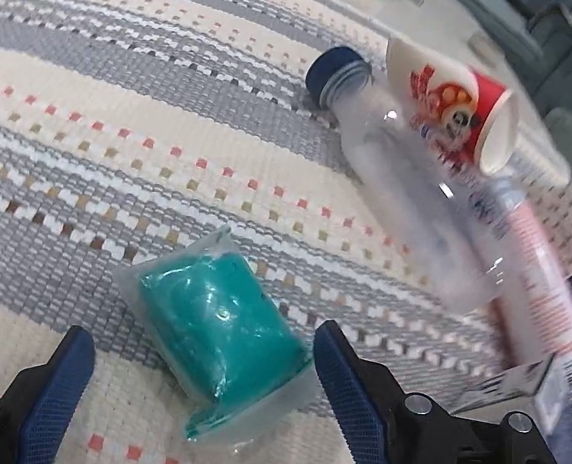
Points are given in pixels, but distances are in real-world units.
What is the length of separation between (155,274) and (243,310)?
0.106 feet

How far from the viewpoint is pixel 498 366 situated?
211 mm

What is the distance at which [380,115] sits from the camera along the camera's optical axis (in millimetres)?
207

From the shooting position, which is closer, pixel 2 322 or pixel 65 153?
pixel 2 322

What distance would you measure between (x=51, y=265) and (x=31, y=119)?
0.083 meters

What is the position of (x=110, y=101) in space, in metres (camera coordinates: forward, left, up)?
(0.180, 0.091, 0.071)

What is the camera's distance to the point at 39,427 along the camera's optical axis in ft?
0.206

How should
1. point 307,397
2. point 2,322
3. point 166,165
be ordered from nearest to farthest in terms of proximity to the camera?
point 2,322 → point 307,397 → point 166,165

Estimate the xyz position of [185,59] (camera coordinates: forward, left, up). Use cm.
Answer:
(22.2, 6.1, 11.2)

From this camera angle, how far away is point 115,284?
0.136m

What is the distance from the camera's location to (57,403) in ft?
0.244

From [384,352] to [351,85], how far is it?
5.88 inches

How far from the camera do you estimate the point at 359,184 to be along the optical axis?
0.228m

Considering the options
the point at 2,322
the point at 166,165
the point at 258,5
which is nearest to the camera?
the point at 2,322

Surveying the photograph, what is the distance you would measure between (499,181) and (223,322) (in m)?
0.204

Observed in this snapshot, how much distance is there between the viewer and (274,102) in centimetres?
23.4

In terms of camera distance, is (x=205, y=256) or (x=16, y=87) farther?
(x=16, y=87)

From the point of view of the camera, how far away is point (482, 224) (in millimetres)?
203

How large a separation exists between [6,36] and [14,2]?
0.051 meters

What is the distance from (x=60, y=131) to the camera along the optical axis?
0.516 ft

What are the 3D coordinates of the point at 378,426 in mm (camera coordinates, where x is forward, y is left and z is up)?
(76, -23, -43)

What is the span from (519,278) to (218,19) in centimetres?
28.2

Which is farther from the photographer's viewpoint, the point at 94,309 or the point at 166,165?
the point at 166,165
